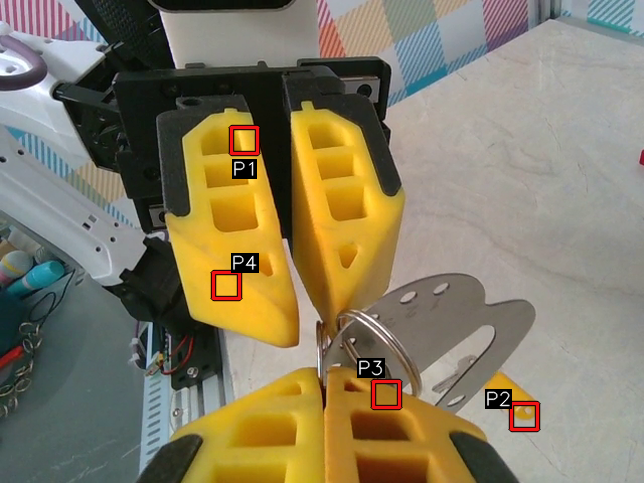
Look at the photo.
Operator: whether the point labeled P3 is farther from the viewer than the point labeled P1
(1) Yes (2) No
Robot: 2
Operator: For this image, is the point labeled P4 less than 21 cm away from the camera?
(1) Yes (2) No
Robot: 1
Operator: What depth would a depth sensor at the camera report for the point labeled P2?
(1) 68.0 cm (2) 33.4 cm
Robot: 2
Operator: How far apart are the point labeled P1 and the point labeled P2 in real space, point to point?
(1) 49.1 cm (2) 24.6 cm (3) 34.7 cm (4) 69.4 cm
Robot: 3
